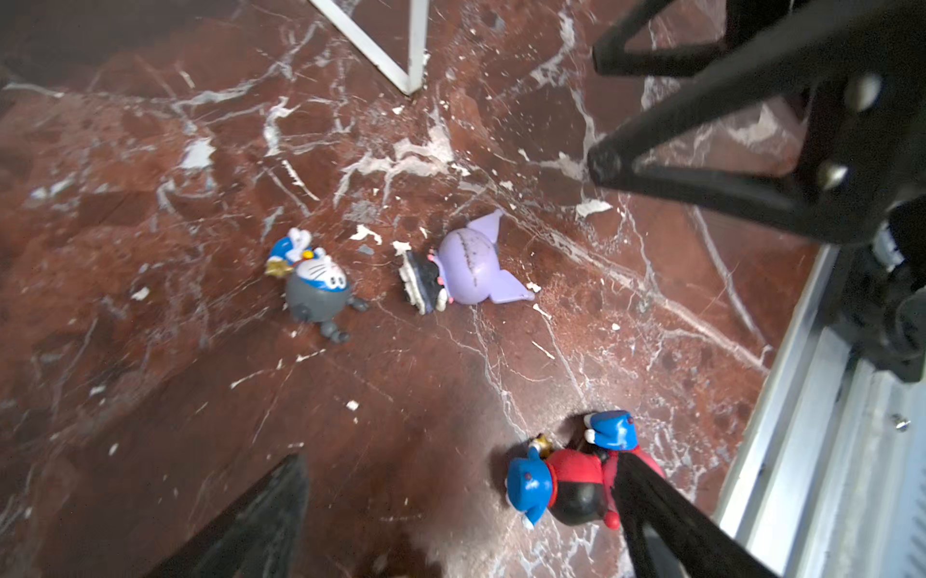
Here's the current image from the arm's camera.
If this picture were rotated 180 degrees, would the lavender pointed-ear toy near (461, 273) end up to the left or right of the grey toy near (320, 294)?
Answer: left
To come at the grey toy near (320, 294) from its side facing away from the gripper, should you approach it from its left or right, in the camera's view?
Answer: left
